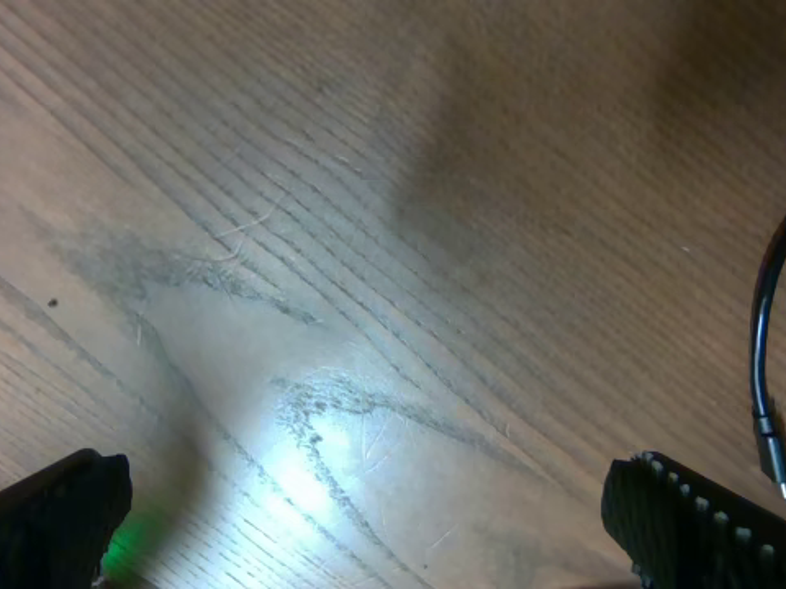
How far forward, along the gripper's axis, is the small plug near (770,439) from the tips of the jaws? About 7.7 cm along the axis.
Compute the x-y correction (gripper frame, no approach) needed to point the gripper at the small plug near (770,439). The sideways and vertical offset from the gripper's axis to the small plug near (770,439) is 14.6 cm to the right and 5.8 cm down.
